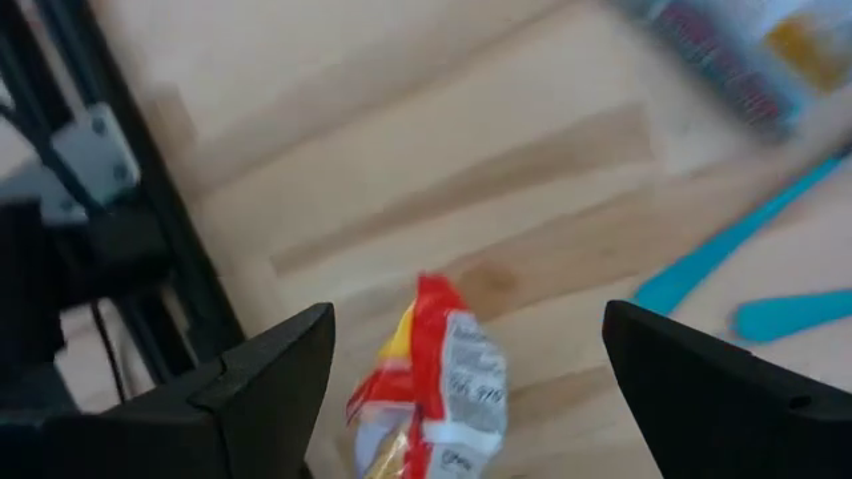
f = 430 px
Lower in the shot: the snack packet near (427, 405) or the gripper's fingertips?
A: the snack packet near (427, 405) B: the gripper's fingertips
A
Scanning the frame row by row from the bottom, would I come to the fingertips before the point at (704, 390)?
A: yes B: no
B
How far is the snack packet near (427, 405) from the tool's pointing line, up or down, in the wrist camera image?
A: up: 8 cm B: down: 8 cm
B
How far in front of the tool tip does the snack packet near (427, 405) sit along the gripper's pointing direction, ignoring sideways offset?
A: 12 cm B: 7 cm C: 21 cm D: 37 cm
B
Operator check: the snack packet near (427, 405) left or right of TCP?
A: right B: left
B
